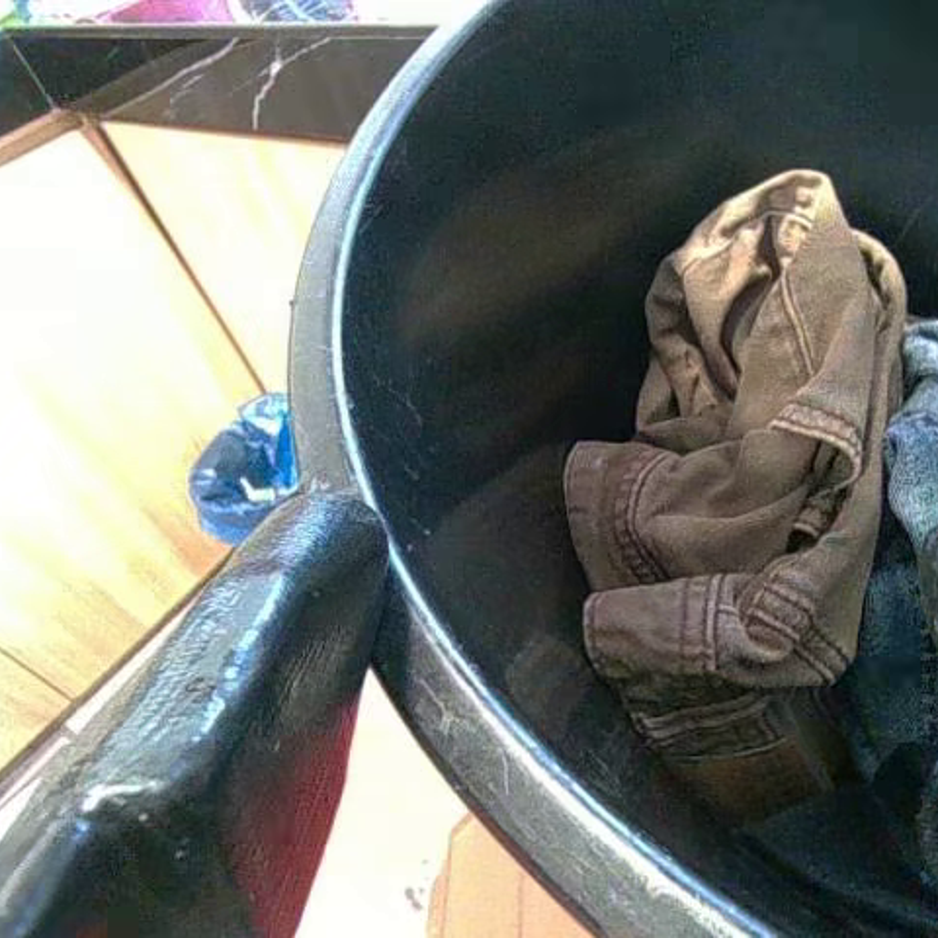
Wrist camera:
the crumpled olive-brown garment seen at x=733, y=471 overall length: 188mm
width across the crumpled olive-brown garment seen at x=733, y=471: 94mm
